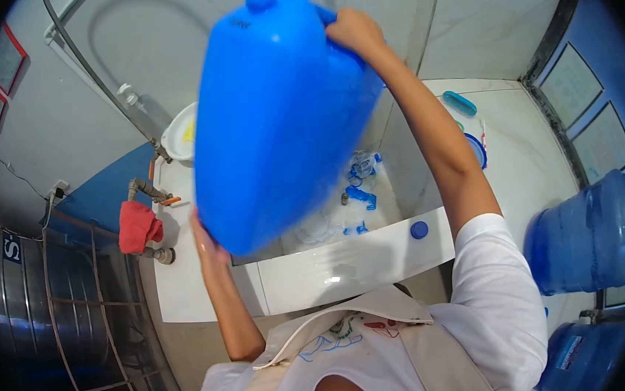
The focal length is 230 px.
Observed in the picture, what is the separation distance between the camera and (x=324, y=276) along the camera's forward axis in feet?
1.515

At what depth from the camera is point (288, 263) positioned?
0.481 metres

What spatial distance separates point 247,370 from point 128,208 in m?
0.421

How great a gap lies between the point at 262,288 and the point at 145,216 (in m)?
0.315

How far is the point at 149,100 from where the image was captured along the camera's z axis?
52.4 centimetres

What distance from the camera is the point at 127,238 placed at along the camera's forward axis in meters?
0.358

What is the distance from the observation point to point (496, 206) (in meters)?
0.198

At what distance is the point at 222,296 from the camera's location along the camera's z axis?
350 millimetres

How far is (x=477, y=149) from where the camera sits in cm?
51.4

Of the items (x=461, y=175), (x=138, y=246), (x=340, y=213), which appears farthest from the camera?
(x=340, y=213)

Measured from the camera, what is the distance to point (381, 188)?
94.5cm

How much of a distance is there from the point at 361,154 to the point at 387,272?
61.5 centimetres

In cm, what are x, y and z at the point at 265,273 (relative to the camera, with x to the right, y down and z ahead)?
(-10.5, 17.5, 48.3)

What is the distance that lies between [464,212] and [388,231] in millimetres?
288

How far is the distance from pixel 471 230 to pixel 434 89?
614mm

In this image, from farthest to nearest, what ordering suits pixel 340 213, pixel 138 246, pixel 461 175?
1. pixel 340 213
2. pixel 138 246
3. pixel 461 175

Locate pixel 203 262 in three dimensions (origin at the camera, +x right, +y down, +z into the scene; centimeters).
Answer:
(-19.4, 12.0, 35.8)

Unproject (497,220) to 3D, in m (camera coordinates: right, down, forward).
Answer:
(0.184, 0.025, 0.168)

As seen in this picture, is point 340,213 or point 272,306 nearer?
point 272,306

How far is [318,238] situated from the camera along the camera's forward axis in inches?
34.86

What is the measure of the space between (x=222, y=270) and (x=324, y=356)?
24.4 cm
